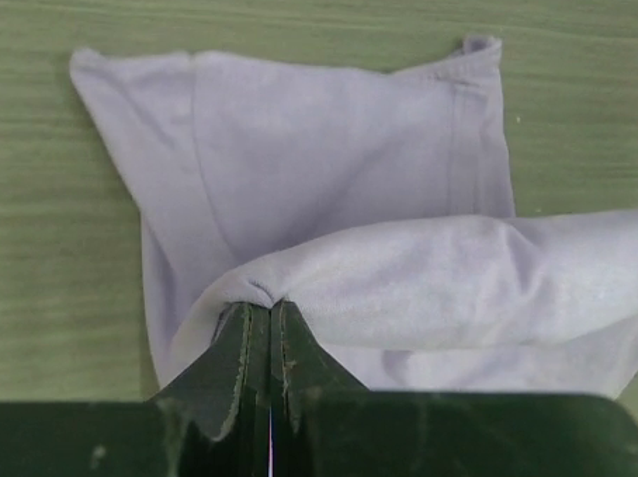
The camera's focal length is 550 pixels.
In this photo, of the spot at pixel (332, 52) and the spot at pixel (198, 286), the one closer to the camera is the spot at pixel (198, 286).
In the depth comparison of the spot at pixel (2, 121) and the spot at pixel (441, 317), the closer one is the spot at pixel (441, 317).
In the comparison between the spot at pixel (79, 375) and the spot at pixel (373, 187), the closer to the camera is the spot at pixel (79, 375).
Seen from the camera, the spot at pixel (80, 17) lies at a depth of 29.1 centimeters.
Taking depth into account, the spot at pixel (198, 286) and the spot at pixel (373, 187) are 12.0 centimeters apart.
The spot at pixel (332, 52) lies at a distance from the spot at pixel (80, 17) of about 14.7 centimeters.
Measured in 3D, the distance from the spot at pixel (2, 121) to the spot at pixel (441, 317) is 23.7 centimeters.
